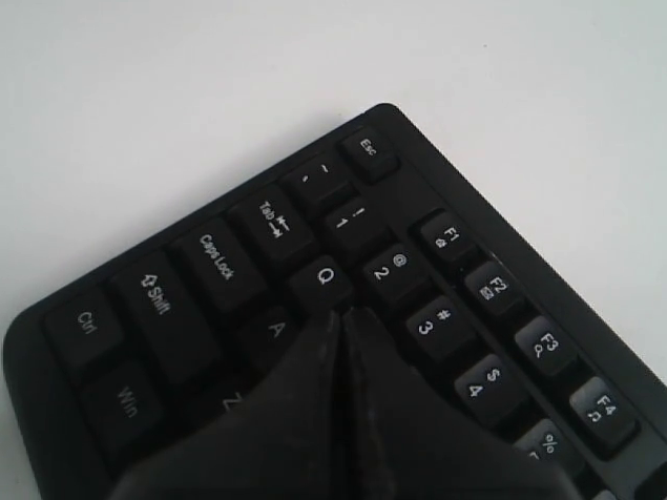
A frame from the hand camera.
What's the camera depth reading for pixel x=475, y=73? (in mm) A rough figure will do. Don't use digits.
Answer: Two hundred one millimetres
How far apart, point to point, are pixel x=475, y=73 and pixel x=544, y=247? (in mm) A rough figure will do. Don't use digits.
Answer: Seventy-six millimetres
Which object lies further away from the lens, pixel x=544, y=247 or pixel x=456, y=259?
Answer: Pixel x=544, y=247
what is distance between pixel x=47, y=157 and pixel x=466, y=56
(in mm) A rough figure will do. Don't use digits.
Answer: One hundred sixty-one millimetres
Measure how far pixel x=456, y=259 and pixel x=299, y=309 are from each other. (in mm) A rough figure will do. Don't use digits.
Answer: Forty-six millimetres
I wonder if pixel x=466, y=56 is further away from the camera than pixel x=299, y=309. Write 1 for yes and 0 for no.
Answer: 1
